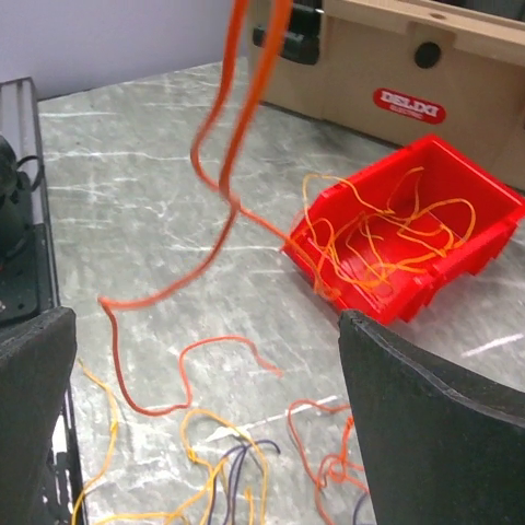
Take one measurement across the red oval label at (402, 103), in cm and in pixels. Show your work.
Real size ≈ 7.7 cm
Edge pixels: (374, 95), (445, 117)
Size in the image = √((445 - 374)² + (117 - 95)²) = 74 px
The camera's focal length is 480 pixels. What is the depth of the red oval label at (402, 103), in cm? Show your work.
Depth = focal length · real size / size in the image = 480 · 7.7 / 74 = 49.9 cm
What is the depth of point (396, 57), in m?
0.469
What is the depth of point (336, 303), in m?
0.404
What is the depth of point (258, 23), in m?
0.510
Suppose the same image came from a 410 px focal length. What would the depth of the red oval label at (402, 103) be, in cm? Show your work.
Depth = focal length · real size / size in the image = 410 · 7.7 / 74 = 42.7 cm
